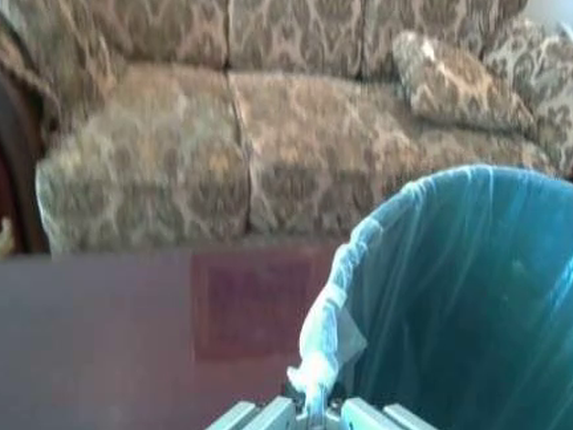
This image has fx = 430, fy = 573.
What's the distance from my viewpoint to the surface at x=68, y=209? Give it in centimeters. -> roughly 108.1 centimeters
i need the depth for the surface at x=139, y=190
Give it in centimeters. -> roughly 110.2 centimeters
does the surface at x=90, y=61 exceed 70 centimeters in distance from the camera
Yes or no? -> yes
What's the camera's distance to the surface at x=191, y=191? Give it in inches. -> roughly 44.7 inches
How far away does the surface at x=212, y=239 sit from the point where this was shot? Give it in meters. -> roughly 1.188 meters
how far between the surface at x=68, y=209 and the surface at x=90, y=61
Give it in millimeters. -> roughly 342 millimeters
